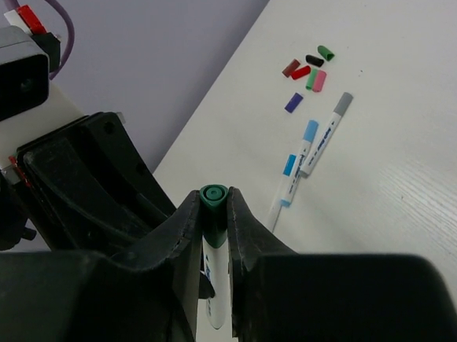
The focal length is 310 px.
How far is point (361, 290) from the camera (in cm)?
3.1
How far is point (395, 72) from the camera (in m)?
0.360
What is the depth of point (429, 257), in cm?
26.5
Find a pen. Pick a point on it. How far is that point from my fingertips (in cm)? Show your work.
Where the fingertips would meet: pixel (216, 196), depth ≈ 14.9 cm
Pen: pixel (307, 168), depth ≈ 39.3 cm
Ahead = object depth − fingertip depth = 39.3 − 14.9 = 24.4 cm
Right of the fingertips ≈ 10.6 cm
Down from the fingertips ≈ -0.3 cm
Straight-line distance = √(ahead² + right² + down²) = √(24.4² + 10.6² + (-0.3)²) = 26.6 cm
